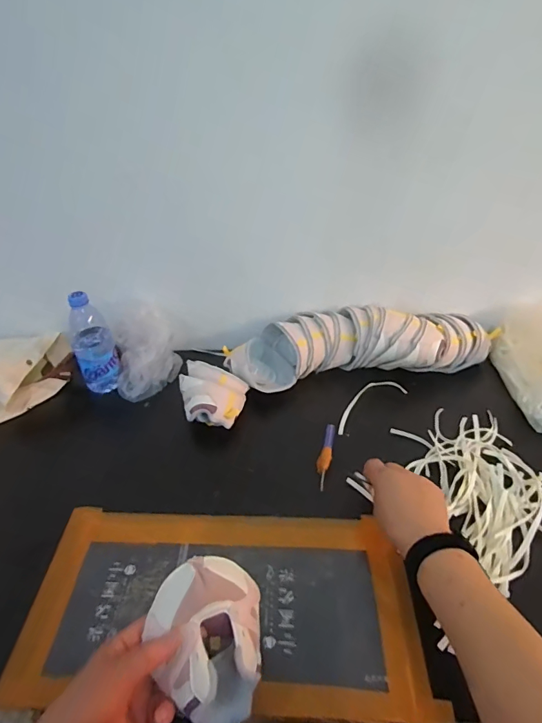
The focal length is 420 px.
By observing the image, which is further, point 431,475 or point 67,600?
point 431,475

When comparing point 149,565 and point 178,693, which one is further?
point 149,565

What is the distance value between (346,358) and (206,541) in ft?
1.324

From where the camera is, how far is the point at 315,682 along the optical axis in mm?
436

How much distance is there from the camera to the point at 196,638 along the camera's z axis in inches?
15.23

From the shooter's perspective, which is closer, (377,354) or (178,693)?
(178,693)

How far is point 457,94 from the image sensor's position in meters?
0.660

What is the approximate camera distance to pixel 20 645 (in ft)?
1.532

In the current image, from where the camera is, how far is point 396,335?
2.461 ft

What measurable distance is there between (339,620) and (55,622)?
12.73 inches

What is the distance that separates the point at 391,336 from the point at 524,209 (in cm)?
32.8

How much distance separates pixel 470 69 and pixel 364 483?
63.8 centimetres

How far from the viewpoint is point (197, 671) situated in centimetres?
37.6

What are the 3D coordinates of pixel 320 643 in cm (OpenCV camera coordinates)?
(5.2, 29.6, 46.0)

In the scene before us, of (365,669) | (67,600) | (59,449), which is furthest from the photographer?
(59,449)

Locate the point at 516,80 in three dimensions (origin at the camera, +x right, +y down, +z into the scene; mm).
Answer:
(379, -435, 651)

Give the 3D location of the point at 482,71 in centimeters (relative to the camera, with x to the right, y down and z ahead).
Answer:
(32.2, -44.3, 63.8)

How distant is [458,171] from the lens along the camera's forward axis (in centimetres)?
73.2

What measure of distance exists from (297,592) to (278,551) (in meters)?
0.055

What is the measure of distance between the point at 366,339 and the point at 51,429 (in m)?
0.598

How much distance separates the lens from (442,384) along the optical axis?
0.776 m

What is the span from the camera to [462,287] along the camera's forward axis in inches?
32.75

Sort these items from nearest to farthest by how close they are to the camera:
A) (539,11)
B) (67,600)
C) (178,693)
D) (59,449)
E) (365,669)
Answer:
1. (178,693)
2. (365,669)
3. (67,600)
4. (539,11)
5. (59,449)
